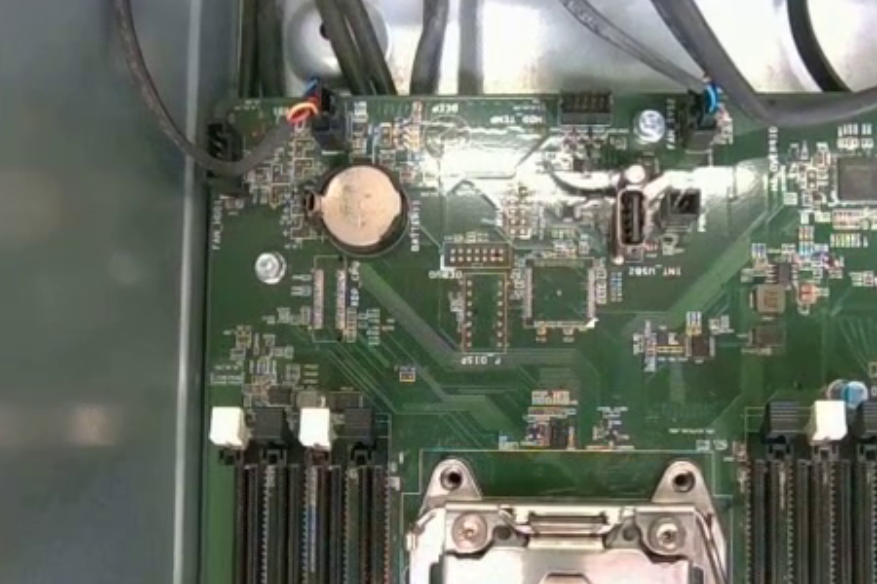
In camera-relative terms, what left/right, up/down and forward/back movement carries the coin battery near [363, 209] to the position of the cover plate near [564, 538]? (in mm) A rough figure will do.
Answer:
right: 48; down: 78; back: 6
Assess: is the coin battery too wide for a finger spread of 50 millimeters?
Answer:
No.
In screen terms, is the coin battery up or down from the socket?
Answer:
up
